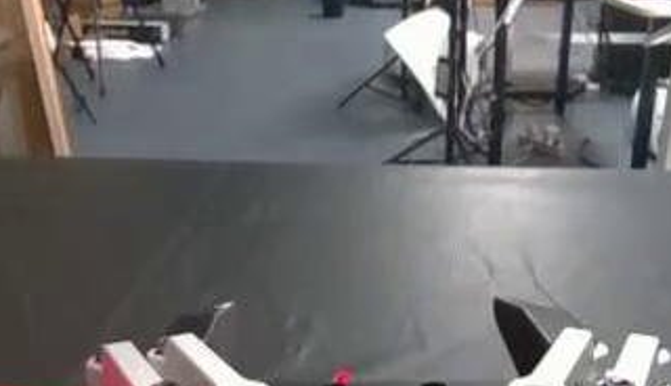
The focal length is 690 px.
Out of the point at (3, 93) and the point at (22, 227), which one is the farther away?
the point at (3, 93)
Out of the point at (347, 248) and the point at (101, 95), which one is the farther away?
the point at (101, 95)
Out of the point at (34, 359) and the point at (145, 110), which one is the farther away?
the point at (145, 110)
Can you tell how far the point at (200, 210) is from the camera? Round it.
about 57 centimetres
The point at (145, 110) to the point at (101, 95), how far? Round it.
about 42 centimetres
Give me the direct distance from the point at (200, 210) to the point at (34, 359). Round it.
about 19 centimetres
